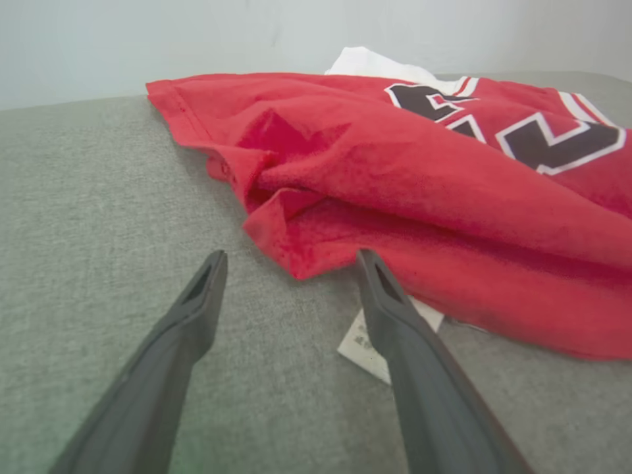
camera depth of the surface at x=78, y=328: 9.4 centimeters
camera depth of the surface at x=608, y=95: 38.9 centimeters
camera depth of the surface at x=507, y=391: 10.8 centimeters
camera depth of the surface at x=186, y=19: 32.9 centimeters
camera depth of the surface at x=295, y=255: 12.1 centimeters
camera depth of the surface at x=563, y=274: 12.7 centimeters
